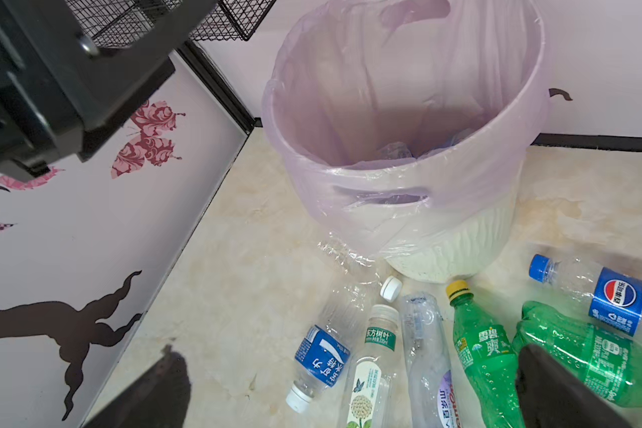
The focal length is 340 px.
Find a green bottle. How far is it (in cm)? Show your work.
Location: (487, 356)
Opposite edges: (464, 370), (513, 351)
Size in the image = √((513 − 464)² + (370 − 351)²) = 53 px
True size ≈ 5.6 cm
Depth = focal length × true size ÷ size in the image = 340 × 5.6 ÷ 53 = 35.9 cm
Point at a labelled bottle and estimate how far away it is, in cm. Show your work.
Location: (437, 425)
Opposite edges: (409, 395), (453, 388)
Size in the image = √((453 − 409)² + (395 − 388)²) = 45 px
True size ≈ 5.0 cm
Depth = focal length × true size ÷ size in the image = 340 × 5.0 ÷ 45 = 37.8 cm
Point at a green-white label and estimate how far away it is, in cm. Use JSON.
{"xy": [611, 347], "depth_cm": 33.7}
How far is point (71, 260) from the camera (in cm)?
59.5
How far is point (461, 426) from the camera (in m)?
0.393
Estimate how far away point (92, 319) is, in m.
0.633
